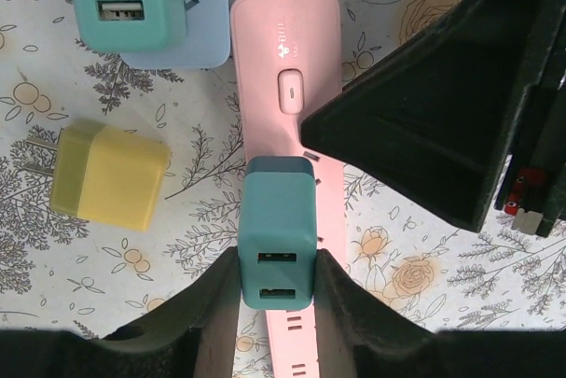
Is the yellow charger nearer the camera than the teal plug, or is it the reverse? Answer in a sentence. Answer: Of the yellow charger and the teal plug, nearest the camera position is the teal plug.
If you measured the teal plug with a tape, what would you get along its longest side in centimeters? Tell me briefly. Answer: Lengthwise, the teal plug comes in at around 5.6 centimeters.
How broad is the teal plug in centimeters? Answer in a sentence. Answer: Side to side, the width of the teal plug is about 2.5 centimeters.
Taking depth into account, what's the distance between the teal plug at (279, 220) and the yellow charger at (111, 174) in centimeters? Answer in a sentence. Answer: The vector from the teal plug to the yellow charger has a length of 8.8 centimeters.
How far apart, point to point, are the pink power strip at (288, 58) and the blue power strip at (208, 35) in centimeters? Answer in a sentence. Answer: The vector from the pink power strip at (288, 58) to the blue power strip at (208, 35) has a length of 3.3 centimeters.
